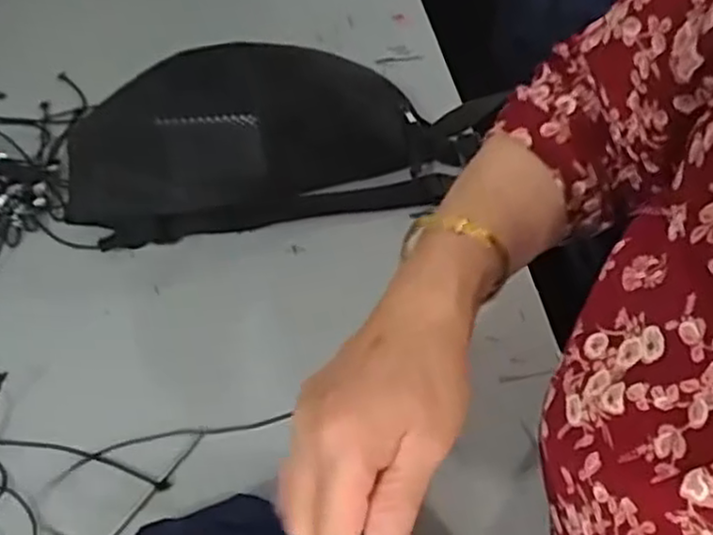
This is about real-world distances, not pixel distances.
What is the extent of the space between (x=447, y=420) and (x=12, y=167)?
453 mm

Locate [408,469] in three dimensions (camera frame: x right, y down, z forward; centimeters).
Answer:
(2.1, 8.0, 28.8)

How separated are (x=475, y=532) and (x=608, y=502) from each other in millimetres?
205

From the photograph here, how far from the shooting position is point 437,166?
0.588 metres

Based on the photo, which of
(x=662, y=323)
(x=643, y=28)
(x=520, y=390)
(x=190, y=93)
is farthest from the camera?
(x=190, y=93)

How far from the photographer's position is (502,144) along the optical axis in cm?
36.8

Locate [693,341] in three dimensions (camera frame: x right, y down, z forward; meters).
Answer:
(0.109, 0.024, 0.235)

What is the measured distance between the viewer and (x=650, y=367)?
259 mm

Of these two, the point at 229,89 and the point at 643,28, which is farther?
the point at 229,89

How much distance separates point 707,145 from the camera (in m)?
0.250

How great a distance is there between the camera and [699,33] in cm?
26.7

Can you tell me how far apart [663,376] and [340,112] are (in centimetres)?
37.9

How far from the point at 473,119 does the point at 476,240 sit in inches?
10.69

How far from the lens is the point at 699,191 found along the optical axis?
0.252 m

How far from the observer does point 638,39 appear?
31.3 cm

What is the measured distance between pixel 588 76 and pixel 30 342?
1.342 feet

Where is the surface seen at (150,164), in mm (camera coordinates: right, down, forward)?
(-155, -77, 543)

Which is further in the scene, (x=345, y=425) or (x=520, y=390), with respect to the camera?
(x=520, y=390)

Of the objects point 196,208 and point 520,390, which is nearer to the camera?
point 520,390

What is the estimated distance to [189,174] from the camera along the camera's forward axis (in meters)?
0.550

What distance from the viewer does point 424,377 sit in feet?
0.940

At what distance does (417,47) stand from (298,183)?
0.681 feet

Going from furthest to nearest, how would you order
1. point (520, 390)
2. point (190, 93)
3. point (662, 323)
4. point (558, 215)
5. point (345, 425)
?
point (190, 93) > point (520, 390) > point (558, 215) > point (345, 425) > point (662, 323)
